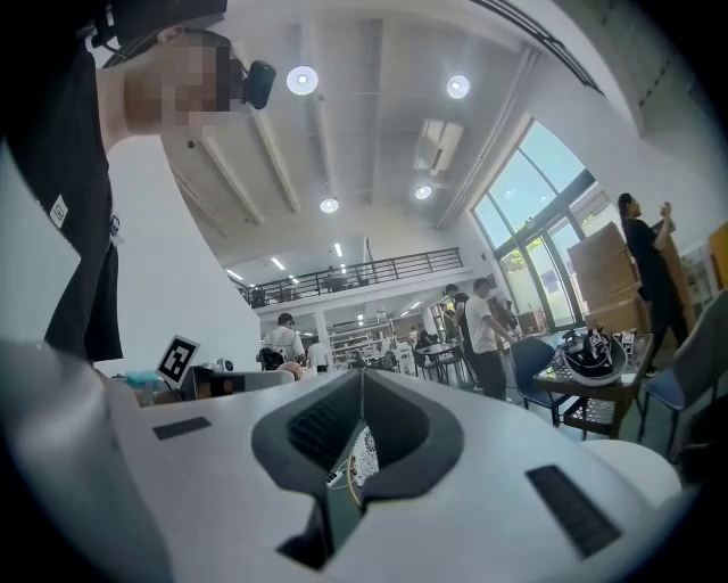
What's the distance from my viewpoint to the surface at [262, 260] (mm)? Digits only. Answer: 5958
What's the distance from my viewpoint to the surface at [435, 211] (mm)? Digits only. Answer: 5769
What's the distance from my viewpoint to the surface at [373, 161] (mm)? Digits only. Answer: 4108
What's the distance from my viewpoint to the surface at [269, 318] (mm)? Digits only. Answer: 4840
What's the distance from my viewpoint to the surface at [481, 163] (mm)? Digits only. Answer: 3234
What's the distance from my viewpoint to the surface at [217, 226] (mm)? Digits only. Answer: 4561
